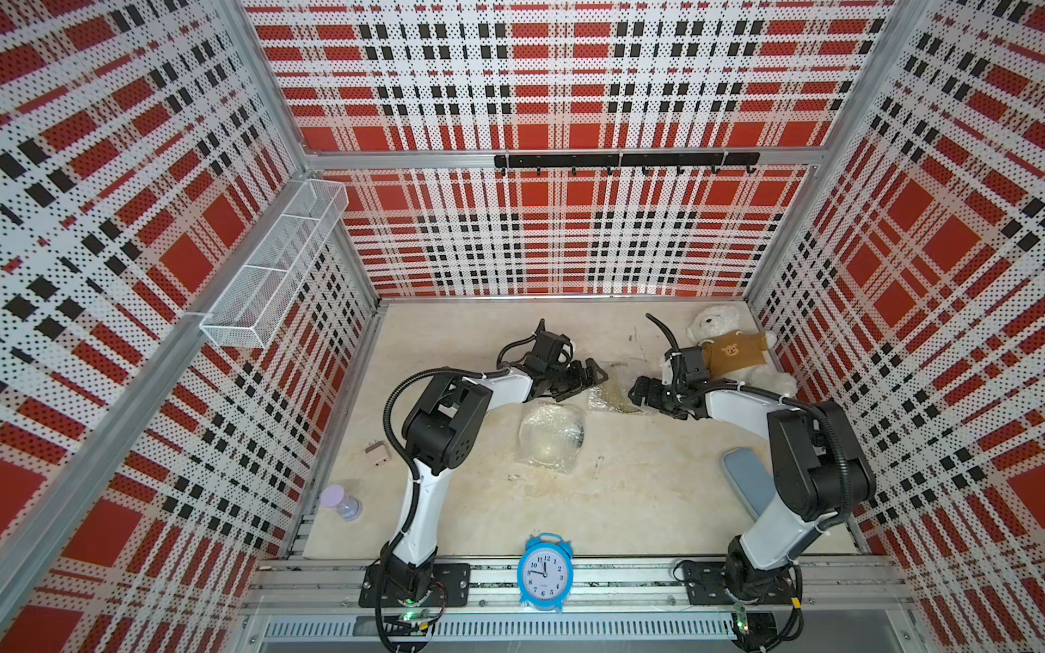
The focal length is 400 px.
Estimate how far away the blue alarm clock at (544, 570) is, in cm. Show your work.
True span ≈ 10.3 cm
Edges: (517, 570), (572, 570)
Apparent span = 572 - 517 = 55 px
Distance = focal length · true span / apparent span = 400 · 10.3 / 55 = 74.9 cm
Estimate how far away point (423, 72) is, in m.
0.794
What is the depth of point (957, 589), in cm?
65.5
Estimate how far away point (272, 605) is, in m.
0.738
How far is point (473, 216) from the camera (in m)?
1.058
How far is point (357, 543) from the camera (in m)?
0.803
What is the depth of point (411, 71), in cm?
79.2
